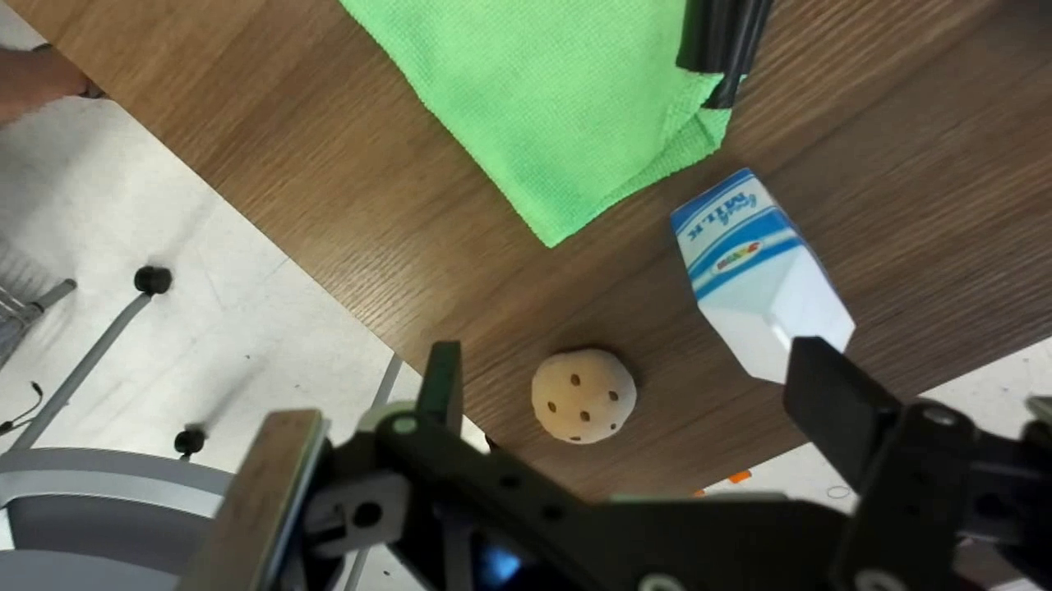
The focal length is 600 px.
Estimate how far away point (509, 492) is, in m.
0.087
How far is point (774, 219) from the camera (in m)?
0.212
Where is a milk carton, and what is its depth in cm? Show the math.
Location: (761, 276)
Edges: (704, 315), (810, 249)
Span in pixels = √((810 − 704)² + (315 − 249)²) = 125 px
Actual span ≈ 3.9 cm
Depth = focal length × actual span / span in pixels = 600 × 3.9 / 125 = 18.7 cm
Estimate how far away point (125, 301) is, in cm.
121.5
